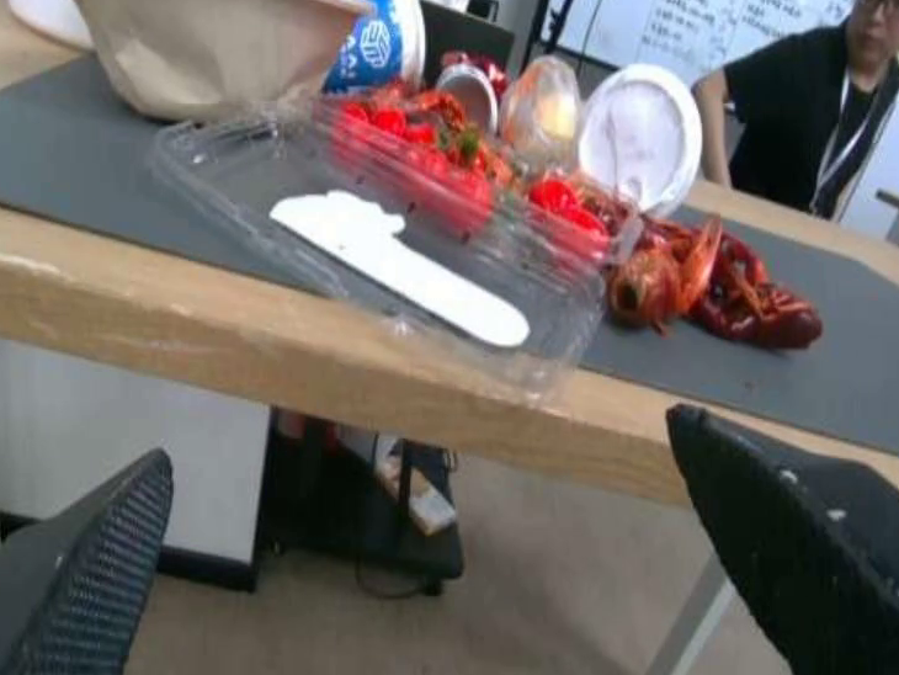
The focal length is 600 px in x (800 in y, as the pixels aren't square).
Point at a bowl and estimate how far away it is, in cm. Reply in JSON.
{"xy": [203, 36], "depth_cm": 31.0}
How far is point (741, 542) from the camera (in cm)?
9.7
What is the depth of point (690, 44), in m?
2.500
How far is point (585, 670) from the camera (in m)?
1.195
